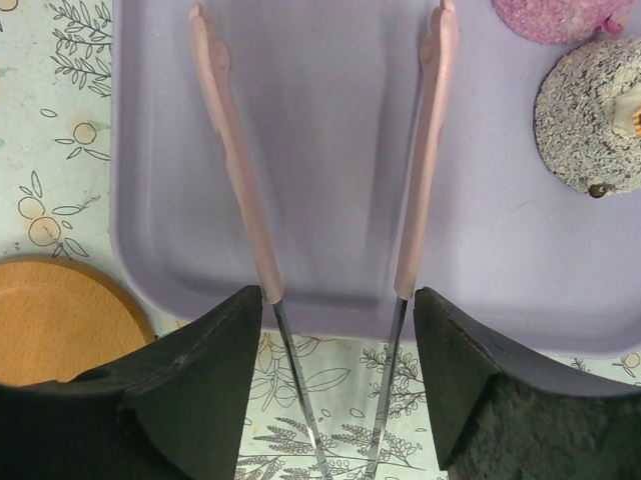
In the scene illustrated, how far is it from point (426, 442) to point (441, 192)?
4.29 inches

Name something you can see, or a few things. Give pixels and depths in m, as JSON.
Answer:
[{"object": "lilac tray", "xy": [332, 150], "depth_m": 0.163}, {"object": "white cupcake", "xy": [627, 110], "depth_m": 0.128}]

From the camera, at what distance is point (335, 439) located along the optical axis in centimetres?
18.6

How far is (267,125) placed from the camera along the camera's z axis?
162mm

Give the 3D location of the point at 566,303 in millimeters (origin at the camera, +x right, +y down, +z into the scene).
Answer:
(100, 26, 171)

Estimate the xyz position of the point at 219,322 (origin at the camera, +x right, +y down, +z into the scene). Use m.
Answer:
(-0.025, 0.020, 0.108)

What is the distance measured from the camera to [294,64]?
158 mm

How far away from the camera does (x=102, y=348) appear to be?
174 millimetres

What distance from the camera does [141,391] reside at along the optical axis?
6.3cm

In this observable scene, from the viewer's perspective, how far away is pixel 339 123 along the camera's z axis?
16.2 cm

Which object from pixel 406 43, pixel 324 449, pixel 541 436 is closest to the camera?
pixel 541 436

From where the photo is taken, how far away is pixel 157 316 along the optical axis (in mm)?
177

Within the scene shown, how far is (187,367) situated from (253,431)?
0.393ft

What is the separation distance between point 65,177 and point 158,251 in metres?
0.045

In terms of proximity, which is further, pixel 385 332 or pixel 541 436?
pixel 385 332

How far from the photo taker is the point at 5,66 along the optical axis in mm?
162

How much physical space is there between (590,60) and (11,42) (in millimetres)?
203

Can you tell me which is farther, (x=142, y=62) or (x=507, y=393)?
(x=142, y=62)
